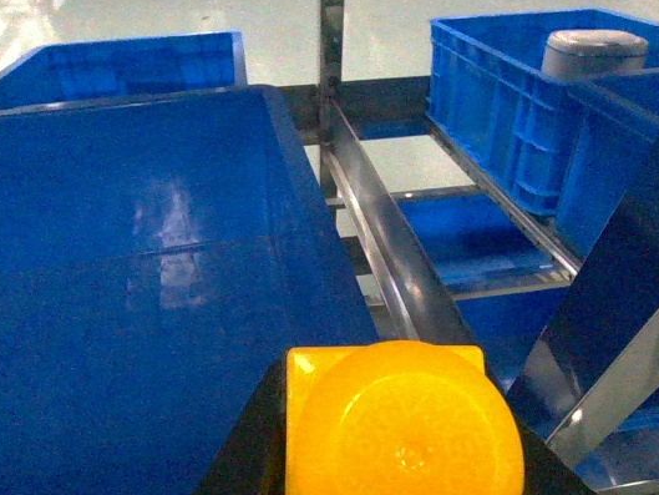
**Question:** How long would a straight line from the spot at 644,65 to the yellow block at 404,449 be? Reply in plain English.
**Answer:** It's about 94.9 cm.

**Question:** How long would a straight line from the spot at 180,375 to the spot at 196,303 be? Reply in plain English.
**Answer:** It's about 8.3 cm.

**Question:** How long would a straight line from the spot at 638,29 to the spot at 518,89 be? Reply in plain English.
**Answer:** It's about 38.6 cm.

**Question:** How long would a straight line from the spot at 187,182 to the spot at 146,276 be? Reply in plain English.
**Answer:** It's about 10.4 cm.

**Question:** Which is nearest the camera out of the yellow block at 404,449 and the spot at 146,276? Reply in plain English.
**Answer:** Going with the yellow block at 404,449.

